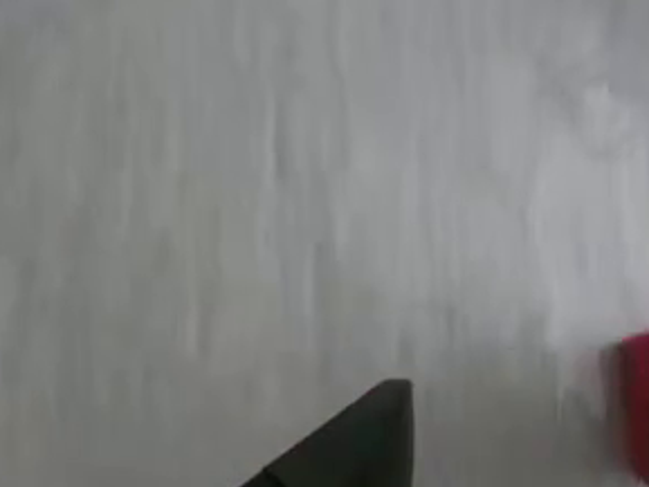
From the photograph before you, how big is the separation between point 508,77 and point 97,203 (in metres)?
0.11

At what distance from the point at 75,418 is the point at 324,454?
0.405 ft

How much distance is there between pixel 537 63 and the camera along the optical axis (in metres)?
0.18

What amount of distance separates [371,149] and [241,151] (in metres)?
0.03

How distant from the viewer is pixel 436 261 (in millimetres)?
172

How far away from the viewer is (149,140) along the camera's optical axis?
0.20m

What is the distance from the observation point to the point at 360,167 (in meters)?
0.18

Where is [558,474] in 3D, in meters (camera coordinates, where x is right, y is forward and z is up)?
(0.053, 0.156, -0.052)

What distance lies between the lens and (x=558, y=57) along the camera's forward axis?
176 millimetres

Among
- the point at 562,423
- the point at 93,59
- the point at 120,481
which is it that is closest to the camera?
the point at 562,423

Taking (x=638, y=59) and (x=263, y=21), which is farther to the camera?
(x=263, y=21)

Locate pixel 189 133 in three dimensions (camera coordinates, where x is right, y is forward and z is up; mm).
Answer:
(-32, 193, 27)

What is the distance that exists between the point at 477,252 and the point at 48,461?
0.11 meters

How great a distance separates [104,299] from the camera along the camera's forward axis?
7.46 inches

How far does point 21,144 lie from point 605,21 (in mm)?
151

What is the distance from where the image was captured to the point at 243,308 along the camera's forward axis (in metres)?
0.18

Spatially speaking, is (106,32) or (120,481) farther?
(106,32)

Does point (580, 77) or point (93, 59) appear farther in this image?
point (93, 59)

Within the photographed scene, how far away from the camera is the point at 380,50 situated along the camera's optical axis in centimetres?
18.6

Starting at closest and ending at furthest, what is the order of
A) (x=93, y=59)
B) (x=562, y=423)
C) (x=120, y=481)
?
(x=562, y=423) → (x=120, y=481) → (x=93, y=59)

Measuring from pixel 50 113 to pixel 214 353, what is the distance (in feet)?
0.25

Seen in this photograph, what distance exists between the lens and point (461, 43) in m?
0.18

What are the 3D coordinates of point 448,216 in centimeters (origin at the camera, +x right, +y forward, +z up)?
(3.0, 17.4, 0.6)
